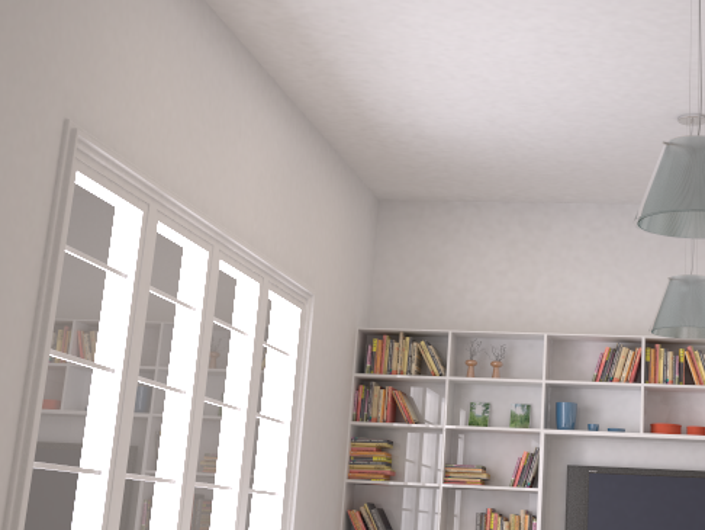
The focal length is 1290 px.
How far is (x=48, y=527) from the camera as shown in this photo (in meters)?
5.00

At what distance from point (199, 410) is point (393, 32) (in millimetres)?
2046

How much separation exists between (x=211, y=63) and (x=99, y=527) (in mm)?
2222

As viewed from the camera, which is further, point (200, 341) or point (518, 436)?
point (518, 436)

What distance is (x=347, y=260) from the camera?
8859 millimetres

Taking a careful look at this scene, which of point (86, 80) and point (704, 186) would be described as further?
point (86, 80)

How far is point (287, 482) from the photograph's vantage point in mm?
7714

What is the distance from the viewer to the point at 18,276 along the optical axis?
4591 millimetres

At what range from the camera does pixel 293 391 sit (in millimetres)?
7778

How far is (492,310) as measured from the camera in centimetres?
934

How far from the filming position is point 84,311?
17.1ft

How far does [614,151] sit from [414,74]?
1737 millimetres

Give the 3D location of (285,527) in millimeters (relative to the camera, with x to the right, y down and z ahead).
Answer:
(-377, 1509, 7688)

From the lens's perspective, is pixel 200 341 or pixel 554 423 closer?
pixel 200 341

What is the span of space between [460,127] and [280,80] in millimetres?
1207

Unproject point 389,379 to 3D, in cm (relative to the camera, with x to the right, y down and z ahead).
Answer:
(27, 80, 918)

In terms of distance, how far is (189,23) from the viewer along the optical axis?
5973 mm

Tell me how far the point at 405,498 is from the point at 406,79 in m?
3.39

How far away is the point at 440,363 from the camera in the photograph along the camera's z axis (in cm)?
905

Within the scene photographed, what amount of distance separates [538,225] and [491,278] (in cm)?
52

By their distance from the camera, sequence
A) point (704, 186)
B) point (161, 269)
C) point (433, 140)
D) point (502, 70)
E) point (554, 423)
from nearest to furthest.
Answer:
point (704, 186) → point (161, 269) → point (502, 70) → point (433, 140) → point (554, 423)

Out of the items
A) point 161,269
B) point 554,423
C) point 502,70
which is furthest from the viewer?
point 554,423

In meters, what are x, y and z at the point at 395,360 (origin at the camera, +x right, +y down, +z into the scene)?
(0.30, 0.66, 9.09)
